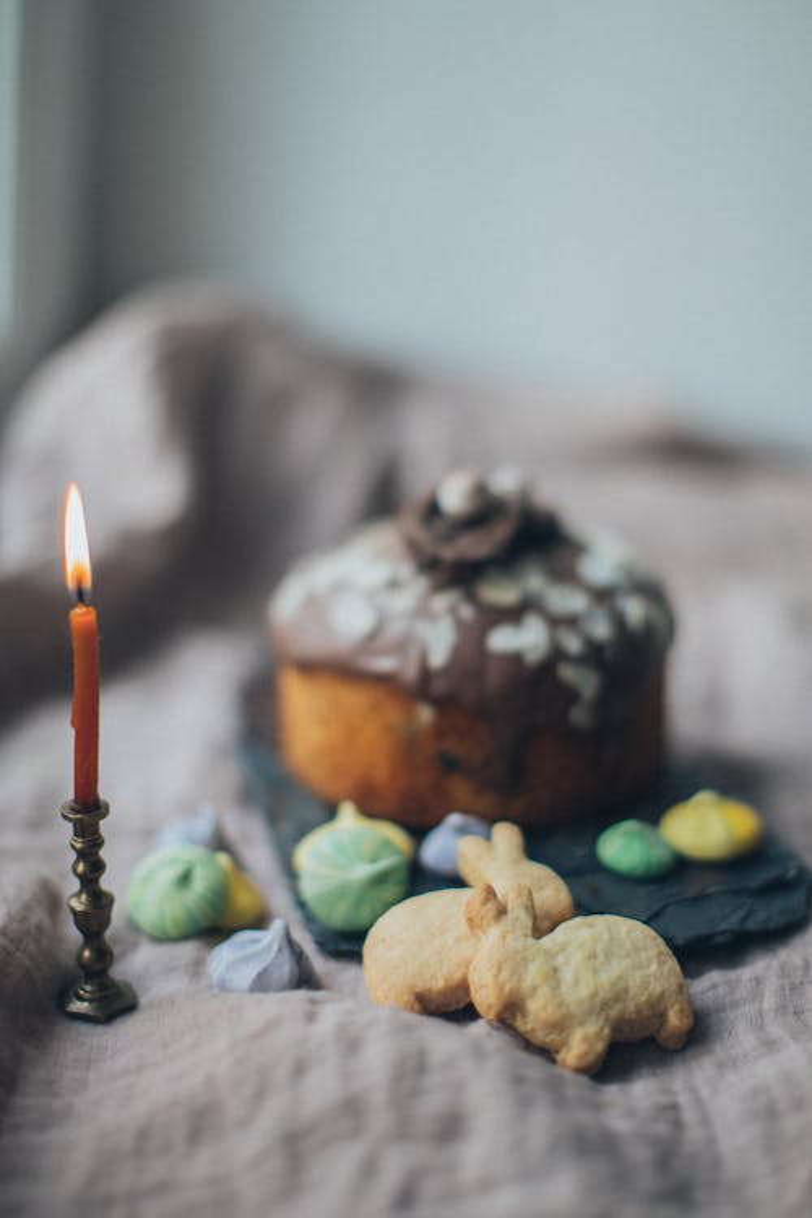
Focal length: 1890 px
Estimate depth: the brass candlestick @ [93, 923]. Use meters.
roughly 0.528 m
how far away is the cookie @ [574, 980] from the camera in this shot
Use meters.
roughly 0.518 m
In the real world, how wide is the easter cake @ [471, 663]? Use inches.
roughly 5.2 in
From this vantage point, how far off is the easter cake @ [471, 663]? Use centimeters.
roughly 62.3 cm
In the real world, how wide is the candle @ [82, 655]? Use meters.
roughly 0.006 m
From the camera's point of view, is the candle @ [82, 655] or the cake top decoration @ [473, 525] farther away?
the cake top decoration
